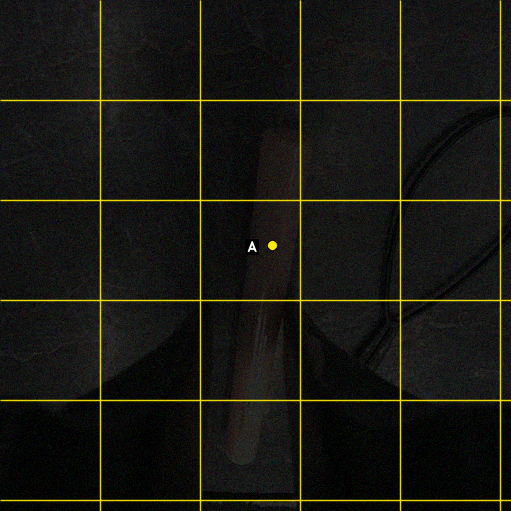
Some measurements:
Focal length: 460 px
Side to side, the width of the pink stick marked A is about 0.013 m.
